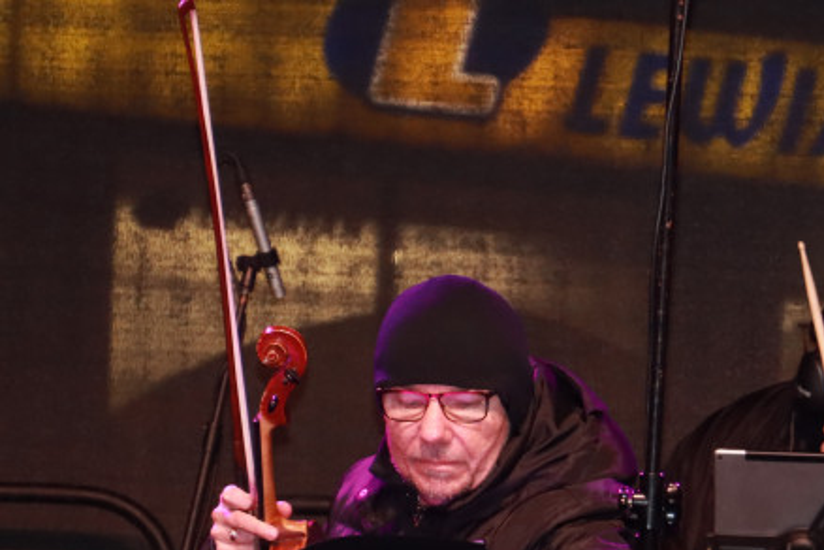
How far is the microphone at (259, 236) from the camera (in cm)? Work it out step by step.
Edges: (236, 157), (276, 299)
Real span across the view ≈ 29.5 cm
Span in pixels = √((276 − 236)² + (299 − 157)²) = 148 px
Focal length ≈ 4270 px
Distance = focal length × real span / span in pixels = 4270 × 29.5 / 148 = 851.1 cm
